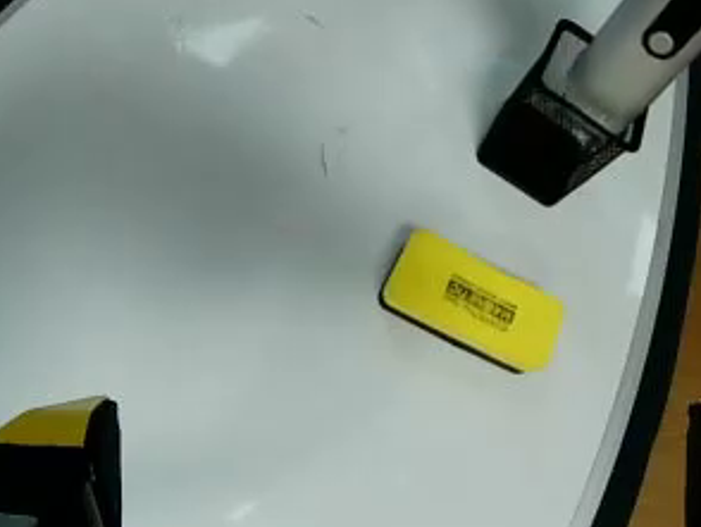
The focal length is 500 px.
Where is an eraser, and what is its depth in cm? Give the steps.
Location: (470, 296)
Endpoints: (454, 344), (494, 265)
Size in the image = √((494 − 454)² + (344 − 265)²) = 89 px
True size ≈ 5.4 cm
Depth = focal length × true size / size in the image = 500 × 5.4 / 89 = 30.3 cm
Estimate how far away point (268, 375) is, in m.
0.27
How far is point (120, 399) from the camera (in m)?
0.23
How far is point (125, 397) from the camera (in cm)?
23.5
